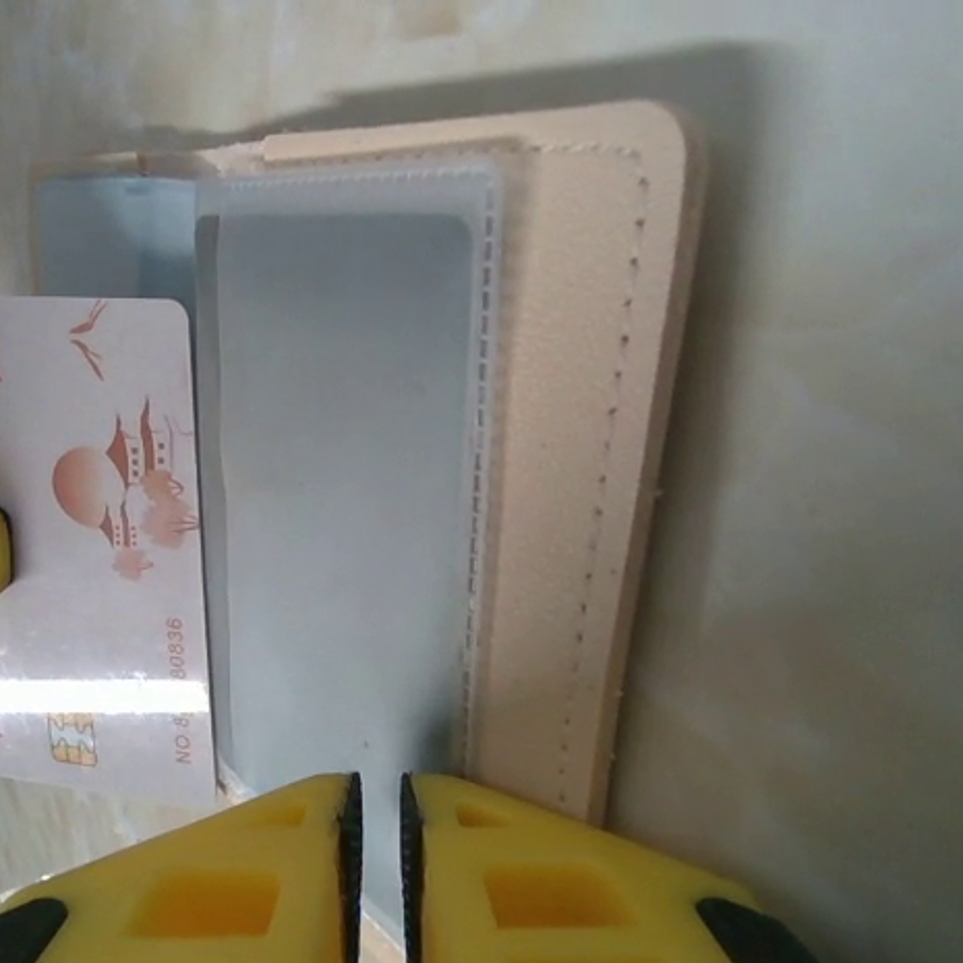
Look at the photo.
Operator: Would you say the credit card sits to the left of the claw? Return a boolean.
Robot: true
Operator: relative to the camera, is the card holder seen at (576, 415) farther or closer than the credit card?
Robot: closer
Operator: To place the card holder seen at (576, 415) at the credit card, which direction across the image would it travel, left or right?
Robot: left
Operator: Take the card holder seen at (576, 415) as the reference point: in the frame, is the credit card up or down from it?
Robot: down
